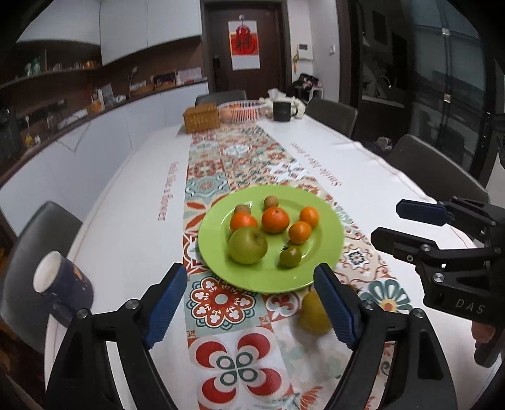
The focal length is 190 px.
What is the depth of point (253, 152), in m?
0.552
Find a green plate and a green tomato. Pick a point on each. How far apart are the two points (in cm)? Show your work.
Green plate: at (329, 239), depth ≈ 26.2 cm
Green tomato: at (291, 255), depth ≈ 23.6 cm
Offset in the image plane ≈ 6.4 cm
Depth offset = 26.2 - 23.6 = 2.6 cm
Distance = sqrt(offset in the image plane^2 + depth offset^2) = sqrt(6.4^2 + 2.6^2) = 6.9 cm
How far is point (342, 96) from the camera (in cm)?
147.7
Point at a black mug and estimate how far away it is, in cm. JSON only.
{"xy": [282, 111], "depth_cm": 78.7}
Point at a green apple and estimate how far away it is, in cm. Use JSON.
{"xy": [247, 245], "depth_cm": 23.0}
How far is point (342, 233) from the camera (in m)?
0.262
